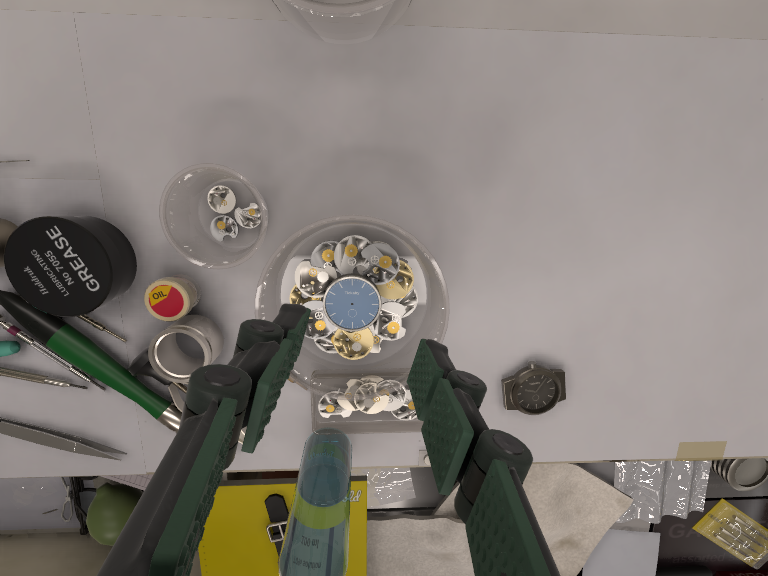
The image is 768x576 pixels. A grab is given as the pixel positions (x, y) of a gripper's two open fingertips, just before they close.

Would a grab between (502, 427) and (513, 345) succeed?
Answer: No

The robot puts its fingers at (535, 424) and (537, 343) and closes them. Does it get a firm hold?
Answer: Yes

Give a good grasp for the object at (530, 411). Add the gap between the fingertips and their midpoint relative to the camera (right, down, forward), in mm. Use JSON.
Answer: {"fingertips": [[533, 416], [534, 352]], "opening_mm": 52, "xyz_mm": [111, 72, 288]}

